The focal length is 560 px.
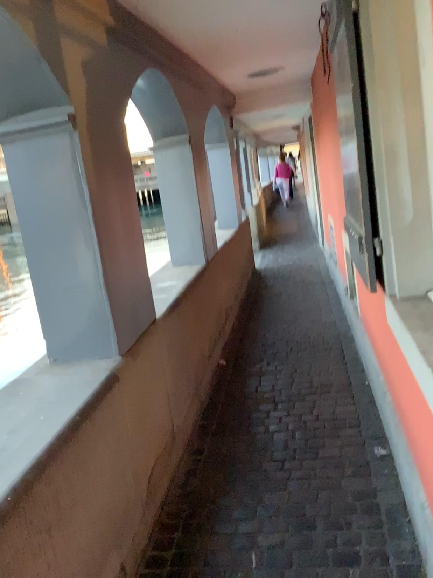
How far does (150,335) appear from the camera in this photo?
8.66ft

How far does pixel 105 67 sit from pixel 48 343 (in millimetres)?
1166

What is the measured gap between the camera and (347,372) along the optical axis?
144 inches

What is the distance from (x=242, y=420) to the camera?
3.21 m

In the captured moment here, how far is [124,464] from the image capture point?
6.70ft

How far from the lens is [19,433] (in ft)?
5.46

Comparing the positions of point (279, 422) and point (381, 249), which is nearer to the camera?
point (381, 249)

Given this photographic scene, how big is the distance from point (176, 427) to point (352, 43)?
1.93 metres

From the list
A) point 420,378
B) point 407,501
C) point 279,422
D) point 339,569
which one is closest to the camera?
point 420,378

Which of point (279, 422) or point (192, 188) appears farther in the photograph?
point (192, 188)

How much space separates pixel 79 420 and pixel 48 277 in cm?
69

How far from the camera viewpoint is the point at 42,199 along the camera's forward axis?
214 cm

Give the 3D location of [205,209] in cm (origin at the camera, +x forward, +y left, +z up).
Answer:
(450, 9, 64)

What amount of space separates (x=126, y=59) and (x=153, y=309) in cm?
123

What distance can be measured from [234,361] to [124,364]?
2.00 meters

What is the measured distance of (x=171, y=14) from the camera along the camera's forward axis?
8.97 ft

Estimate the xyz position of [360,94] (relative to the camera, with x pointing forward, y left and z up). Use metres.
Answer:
(2.02, -0.52, 0.71)

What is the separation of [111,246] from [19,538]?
48.2 inches

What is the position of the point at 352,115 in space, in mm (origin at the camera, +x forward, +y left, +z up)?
(2089, -509, 651)

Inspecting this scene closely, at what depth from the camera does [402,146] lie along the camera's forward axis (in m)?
1.96

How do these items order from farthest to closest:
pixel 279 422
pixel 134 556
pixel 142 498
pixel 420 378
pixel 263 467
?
pixel 279 422 > pixel 263 467 > pixel 142 498 > pixel 134 556 > pixel 420 378

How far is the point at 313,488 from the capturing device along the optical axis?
241 centimetres
